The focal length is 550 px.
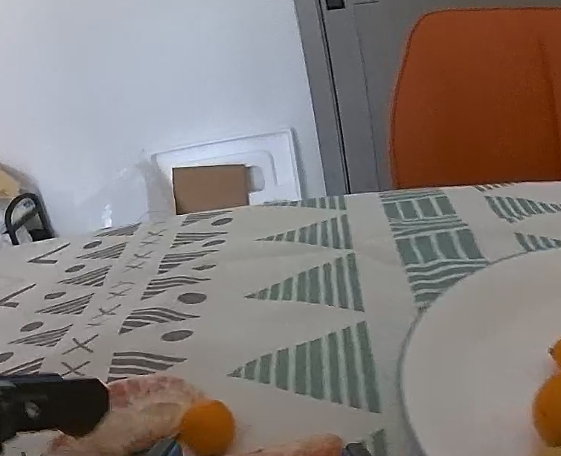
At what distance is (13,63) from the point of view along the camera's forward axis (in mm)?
1699

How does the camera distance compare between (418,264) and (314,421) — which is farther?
(418,264)

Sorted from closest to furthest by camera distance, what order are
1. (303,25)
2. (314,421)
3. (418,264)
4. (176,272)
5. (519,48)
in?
(314,421) → (418,264) → (176,272) → (519,48) → (303,25)

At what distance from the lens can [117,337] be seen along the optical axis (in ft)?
1.06

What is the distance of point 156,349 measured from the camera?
307mm

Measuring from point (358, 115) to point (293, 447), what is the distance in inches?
60.21

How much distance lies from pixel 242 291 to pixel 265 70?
4.541 feet

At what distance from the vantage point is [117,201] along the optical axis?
1645mm

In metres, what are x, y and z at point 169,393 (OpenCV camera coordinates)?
(-0.053, 0.078, 0.252)

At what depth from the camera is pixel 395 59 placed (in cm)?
157.1

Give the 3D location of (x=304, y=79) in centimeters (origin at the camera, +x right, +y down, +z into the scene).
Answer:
(7.4, -45.0, 164.2)

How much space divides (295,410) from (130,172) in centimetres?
149.9

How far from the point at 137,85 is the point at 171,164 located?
0.28m

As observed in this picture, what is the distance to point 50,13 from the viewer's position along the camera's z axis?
5.333 feet

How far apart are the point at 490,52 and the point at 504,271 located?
513 millimetres

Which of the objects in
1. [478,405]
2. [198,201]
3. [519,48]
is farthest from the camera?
[198,201]

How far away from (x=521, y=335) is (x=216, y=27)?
1547 mm

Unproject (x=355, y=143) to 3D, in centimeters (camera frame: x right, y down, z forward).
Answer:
(22.8, -26.3, 168.4)

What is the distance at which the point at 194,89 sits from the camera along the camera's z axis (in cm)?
168.8

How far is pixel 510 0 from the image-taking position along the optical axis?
4.764 feet

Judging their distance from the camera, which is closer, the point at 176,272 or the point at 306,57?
the point at 176,272

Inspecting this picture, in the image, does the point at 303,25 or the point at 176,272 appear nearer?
the point at 176,272

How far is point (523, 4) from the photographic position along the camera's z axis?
145.0cm
